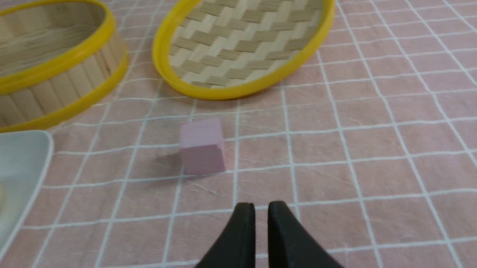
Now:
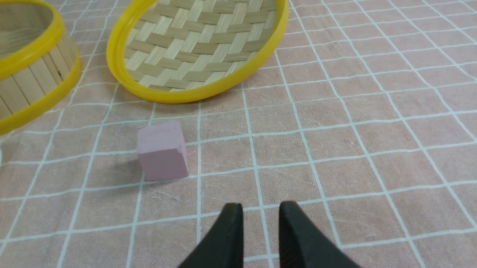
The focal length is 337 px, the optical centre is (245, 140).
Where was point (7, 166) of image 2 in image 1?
[57, 156]
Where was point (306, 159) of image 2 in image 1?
[344, 158]
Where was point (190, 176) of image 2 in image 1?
[227, 171]
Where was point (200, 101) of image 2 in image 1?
[239, 98]
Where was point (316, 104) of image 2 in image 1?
[357, 104]
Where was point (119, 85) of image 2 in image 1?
[163, 81]
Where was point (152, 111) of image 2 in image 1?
[193, 107]
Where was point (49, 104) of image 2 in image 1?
[99, 98]
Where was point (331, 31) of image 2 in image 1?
[376, 29]
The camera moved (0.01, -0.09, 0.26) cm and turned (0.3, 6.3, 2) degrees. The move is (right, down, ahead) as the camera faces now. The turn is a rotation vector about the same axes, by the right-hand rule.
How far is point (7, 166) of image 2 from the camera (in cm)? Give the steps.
In image 1: (57, 156)
Lens distortion: small
Without the rotation = (57, 156) rotated by (-0.3, -6.3, -2) degrees = (6, 167)
Disparity in x = 6 − 7 = -1 px, too small to triangulate
Depth by eye ≈ 31.1 cm
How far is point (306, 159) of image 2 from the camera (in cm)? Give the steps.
In image 1: (344, 158)
Lens distortion: small
Without the rotation = (344, 158) rotated by (-0.3, -6.3, -2) degrees = (305, 157)
Disparity in y = 157 − 159 = -2 px, too small to triangulate
Depth by eye ≈ 28.9 cm
